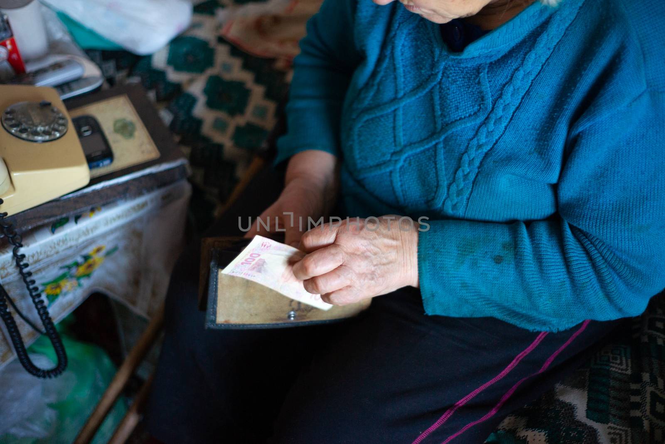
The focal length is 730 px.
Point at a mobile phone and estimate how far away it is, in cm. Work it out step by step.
Location: (93, 142)
Edges: (81, 116), (104, 166)
Size in pixels = √((104 − 81)² + (166 − 116)²) = 55 px
Actual size ≈ 7.1 cm
Depth = focal length × actual size ÷ size in pixels = 730 × 7.1 ÷ 55 = 94.2 cm
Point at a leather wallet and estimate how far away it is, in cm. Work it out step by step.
Location: (254, 296)
Edges: (201, 277), (354, 316)
Size in pixels = √((354 − 201)² + (316 − 277)²) = 158 px
Actual size ≈ 18.5 cm
Depth = focal length × actual size ÷ size in pixels = 730 × 18.5 ÷ 158 = 85.5 cm
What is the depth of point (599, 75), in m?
0.736
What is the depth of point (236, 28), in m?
1.325
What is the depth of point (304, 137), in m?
1.005
